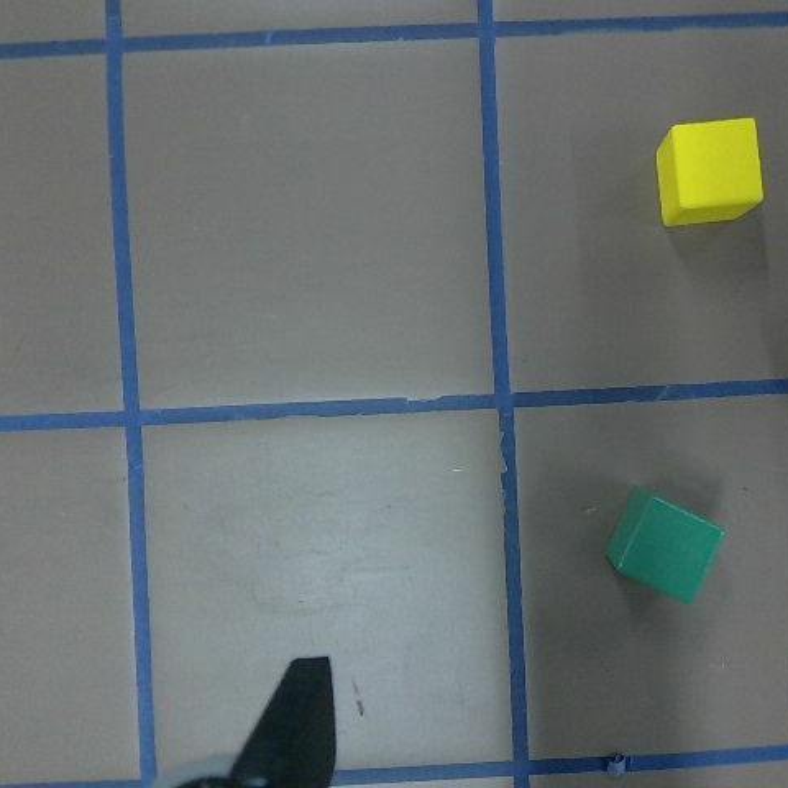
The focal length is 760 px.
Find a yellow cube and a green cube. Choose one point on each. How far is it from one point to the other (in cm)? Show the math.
Yellow cube: pixel (710, 168), depth ≈ 44.4 cm
Green cube: pixel (665, 549), depth ≈ 44.4 cm
Offset in the image plane ≈ 22.4 cm
Depth offset = 44.4 - 44.4 = 0.0 cm
Straight-line distance = √(offset in the image plane² + depth offset²) = √(22.4² + 0.0²) = 22.4 cm
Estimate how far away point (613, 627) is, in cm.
49.5
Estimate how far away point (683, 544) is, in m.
0.444
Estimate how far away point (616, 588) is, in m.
0.495
